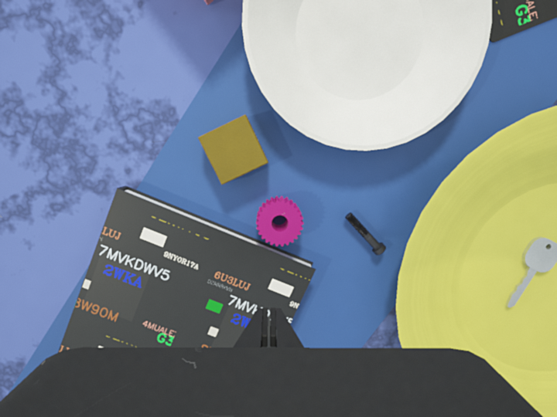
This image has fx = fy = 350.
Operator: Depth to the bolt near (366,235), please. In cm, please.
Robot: The depth is 23.9 cm.
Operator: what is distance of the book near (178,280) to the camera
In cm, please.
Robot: 23.3 cm or so.
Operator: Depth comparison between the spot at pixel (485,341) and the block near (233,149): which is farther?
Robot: My answer is the spot at pixel (485,341).
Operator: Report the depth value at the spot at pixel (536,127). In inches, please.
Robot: Somewhere near 8.5 in.
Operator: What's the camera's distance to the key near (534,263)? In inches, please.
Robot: 9.7 in.
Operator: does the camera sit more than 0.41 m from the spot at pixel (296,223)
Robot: No
